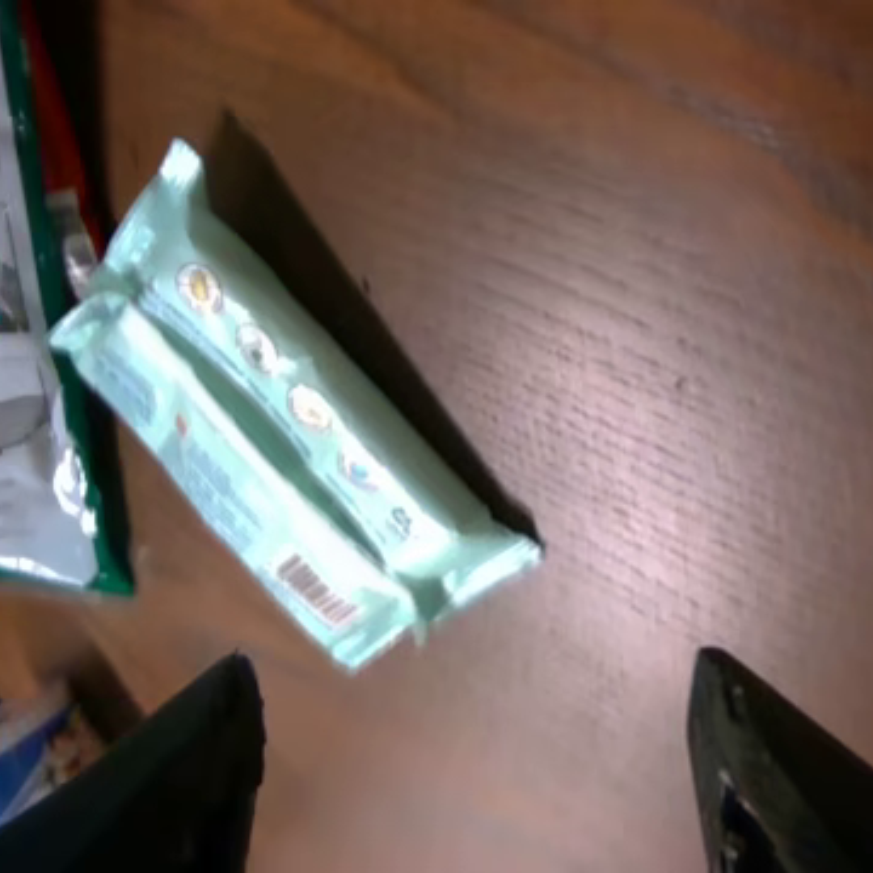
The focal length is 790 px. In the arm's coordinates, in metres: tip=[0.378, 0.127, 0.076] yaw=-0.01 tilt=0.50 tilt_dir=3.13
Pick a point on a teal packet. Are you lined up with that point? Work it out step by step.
Teal packet: pixel (309, 474)
Where the gripper would land: (664, 443)
Error right in the image ~ -0.086 m
Error up in the image ~ -0.022 m
Image right, in the arm's axes = (cos(yaw), sin(yaw)) = (cos(-0.01), sin(-0.01)) = (1.000, -0.010)
Image up, in the arm's axes = (-sin(yaw), cos(yaw)) = (0.010, 1.000)
Move = error right * image right + error up * image up = -0.086 * (1.000, -0.010) + (-0.022) * (0.010, 1.000) = (-0.086, -0.021) m
Target = tip + move = (0.378, 0.127) + (-0.086, -0.021) = (0.292, 0.106) m
Distance to move = sqrt((-0.086)**2 + (-0.021)**2) = 0.089 m
Lined up (within 0.02 m)? 0.089 >= 0.02, so no
